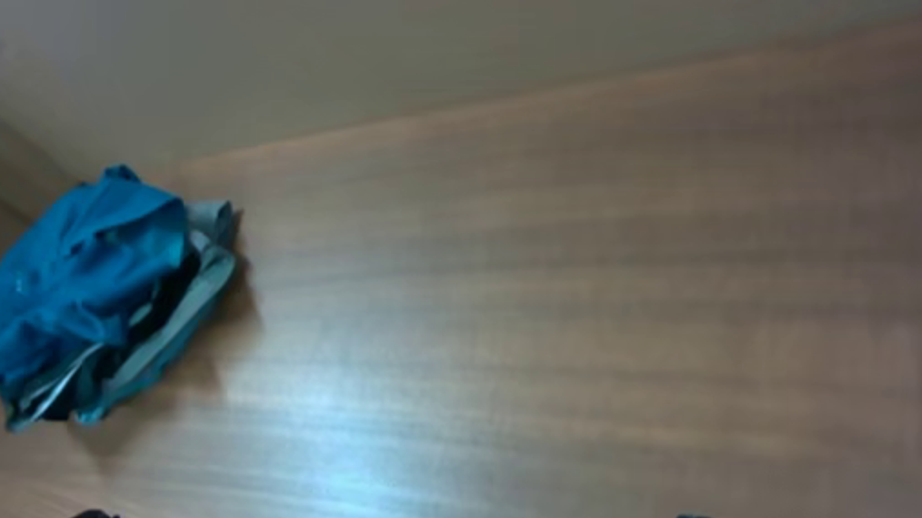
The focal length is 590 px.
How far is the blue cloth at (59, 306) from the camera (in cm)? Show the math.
Actual size ~ 26.9 cm
Edges: (5, 385), (144, 185)
Size in pixels = sqrt((144 - 5)**2 + (385 - 185)**2) = 244 px
Distance = focal length * actual size / size in pixels = 590 * 26.9 / 244 = 65.0 cm
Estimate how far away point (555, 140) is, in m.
0.593
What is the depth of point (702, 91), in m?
0.542
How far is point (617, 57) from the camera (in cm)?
58.0
